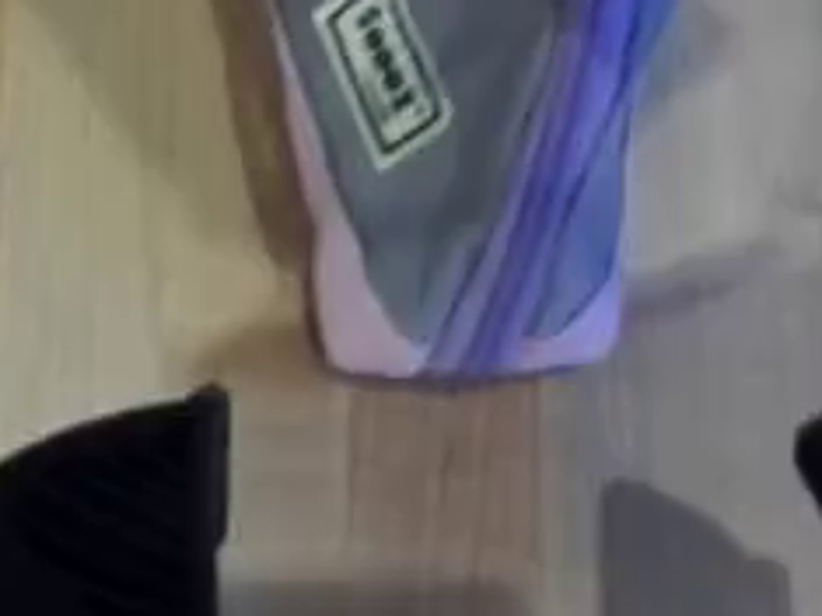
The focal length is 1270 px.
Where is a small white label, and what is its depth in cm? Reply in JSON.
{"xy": [376, 50], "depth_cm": 26.8}
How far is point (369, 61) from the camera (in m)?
0.270
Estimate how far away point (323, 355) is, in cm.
30.7
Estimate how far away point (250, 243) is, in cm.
31.7
